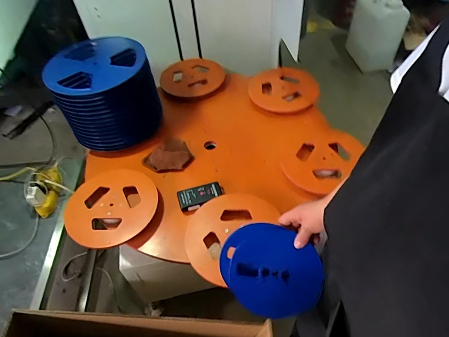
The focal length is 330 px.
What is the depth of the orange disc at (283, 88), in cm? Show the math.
Opposite edges: (247, 90), (319, 90)
True size ≈ 28.4 cm
Apparent size = 319 − 247 = 72 px
Depth = focal length × true size ÷ apparent size = 330 × 28.4 ÷ 72 = 130.2 cm
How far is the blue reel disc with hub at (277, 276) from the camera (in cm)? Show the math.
Opposite edges: (220, 271), (323, 271)
True size ≈ 19.9 cm
Apparent size = 323 − 220 = 103 px
Depth = focal length × true size ÷ apparent size = 330 × 19.9 ÷ 103 = 63.8 cm
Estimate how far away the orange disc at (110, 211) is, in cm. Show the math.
Opposite edges: (64, 208), (156, 208)
True size ≈ 27.5 cm
Apparent size = 156 − 64 = 92 px
Depth = focal length × true size ÷ apparent size = 330 × 27.5 ÷ 92 = 98.6 cm
